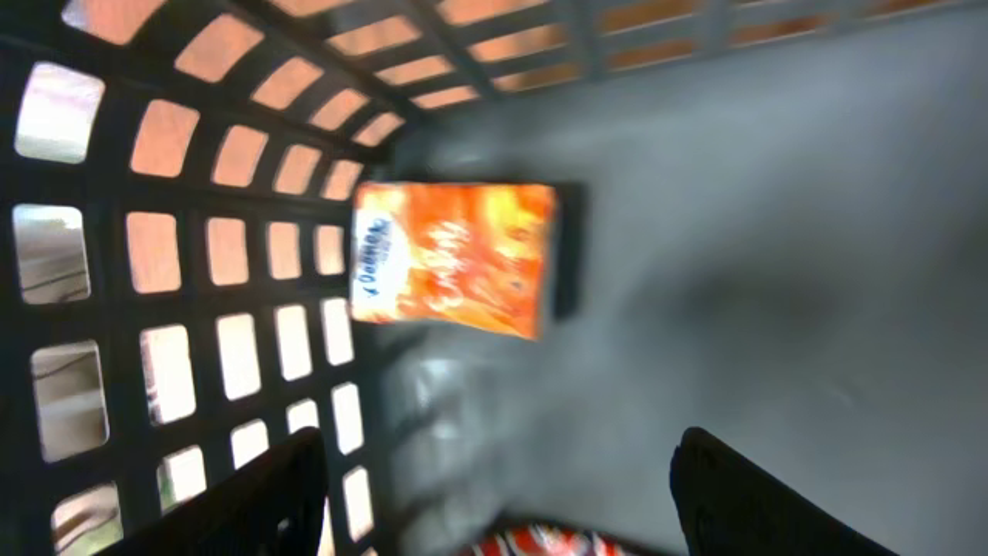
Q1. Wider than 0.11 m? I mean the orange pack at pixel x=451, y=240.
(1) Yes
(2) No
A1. 2

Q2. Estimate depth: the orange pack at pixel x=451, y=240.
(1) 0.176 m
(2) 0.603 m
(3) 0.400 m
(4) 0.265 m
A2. 1

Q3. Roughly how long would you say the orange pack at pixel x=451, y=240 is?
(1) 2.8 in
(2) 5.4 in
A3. 1

